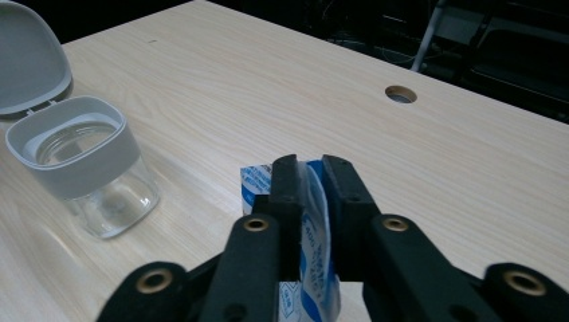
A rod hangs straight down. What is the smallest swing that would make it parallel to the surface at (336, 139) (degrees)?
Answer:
90
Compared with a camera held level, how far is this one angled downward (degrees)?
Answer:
47
